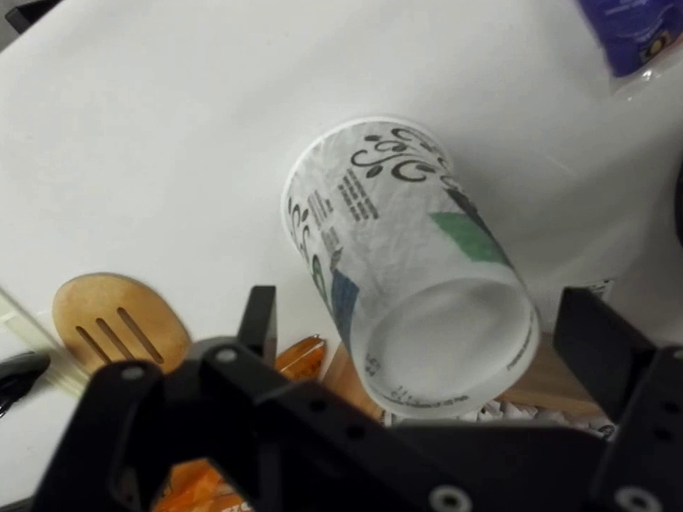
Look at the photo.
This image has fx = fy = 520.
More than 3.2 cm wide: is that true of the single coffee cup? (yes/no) yes
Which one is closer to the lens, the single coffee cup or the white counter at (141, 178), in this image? the single coffee cup
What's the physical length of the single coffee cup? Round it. 13 cm
